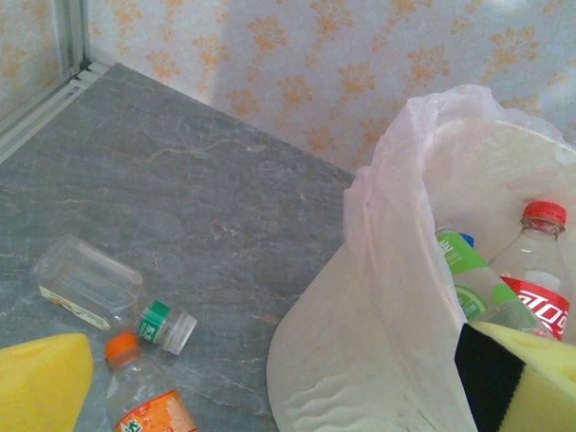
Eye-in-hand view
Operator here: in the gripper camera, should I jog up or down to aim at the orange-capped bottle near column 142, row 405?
Camera frame says down.

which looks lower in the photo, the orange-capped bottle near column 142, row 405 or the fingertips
In the photo, the orange-capped bottle near column 142, row 405 appears lower than the fingertips.

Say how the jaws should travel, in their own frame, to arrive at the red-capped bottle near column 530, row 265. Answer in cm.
The gripper should go 20.7 cm right, 10.0 cm down and 17.9 cm forward.

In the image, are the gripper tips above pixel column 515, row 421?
Yes.

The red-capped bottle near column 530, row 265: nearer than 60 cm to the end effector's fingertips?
yes

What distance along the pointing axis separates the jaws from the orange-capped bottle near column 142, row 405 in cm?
Around 13.9 cm to go.

